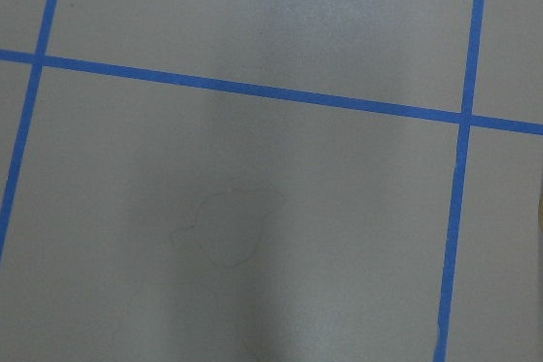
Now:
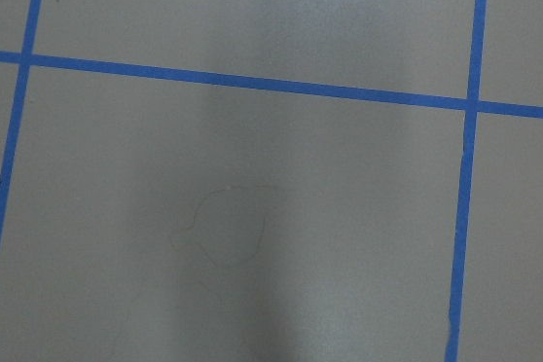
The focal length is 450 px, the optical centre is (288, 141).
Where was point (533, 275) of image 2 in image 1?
[520, 284]
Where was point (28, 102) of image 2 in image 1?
[39, 101]
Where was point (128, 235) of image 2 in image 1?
[131, 232]
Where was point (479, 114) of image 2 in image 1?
[472, 127]
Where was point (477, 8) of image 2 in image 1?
[472, 26]
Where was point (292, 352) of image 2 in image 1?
[286, 352]
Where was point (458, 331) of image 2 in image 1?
[447, 336]
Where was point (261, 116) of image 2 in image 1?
[263, 122]
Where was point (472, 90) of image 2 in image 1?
[466, 105]
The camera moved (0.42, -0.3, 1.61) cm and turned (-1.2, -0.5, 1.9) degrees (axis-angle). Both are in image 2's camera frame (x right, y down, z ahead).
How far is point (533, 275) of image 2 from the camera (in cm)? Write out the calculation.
In image 1: (520, 284)
Lens distortion: small
With the camera's turn undone = (520, 284) rotated by (1.2, 0.5, -1.9) degrees = (528, 267)
Parallax in y = 267 - 275 = -8 px, too small to triangulate
Estimated depth ≈ 37.8 cm
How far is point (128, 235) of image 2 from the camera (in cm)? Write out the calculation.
In image 1: (131, 232)
Lens distortion: small
With the camera's turn undone = (131, 232) rotated by (1.2, 0.5, -1.9) degrees = (139, 227)
Parallax in x = 139 - 128 = 11 px
Pixels from centre = 139 - 288 = -149 px
Depth = (focal length * move right - pixels from centre * move ahead) / parallax = (450 * 0.42 - (-149) * 1.61) / 11 = (189 - (-239.89)) / 11 = 428.89 / 11 = 39.0 cm
